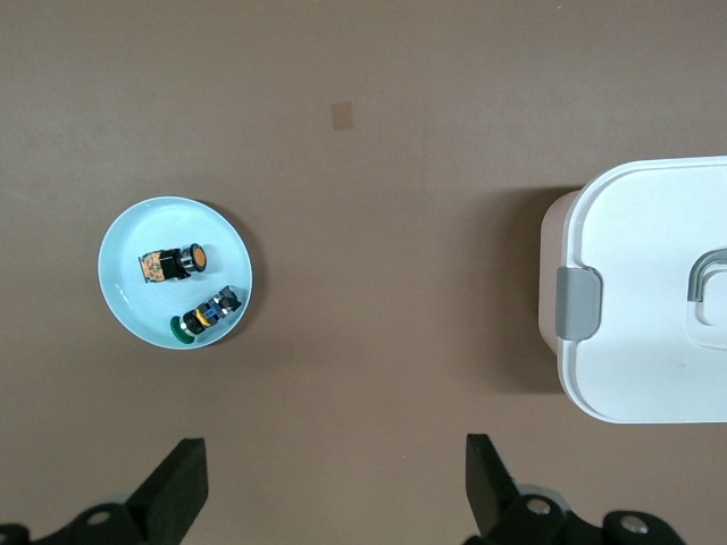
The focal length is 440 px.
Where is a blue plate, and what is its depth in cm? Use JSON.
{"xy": [163, 221], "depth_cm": 52.4}
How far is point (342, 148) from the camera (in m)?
0.51
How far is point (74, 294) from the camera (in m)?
0.54
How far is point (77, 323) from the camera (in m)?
0.55
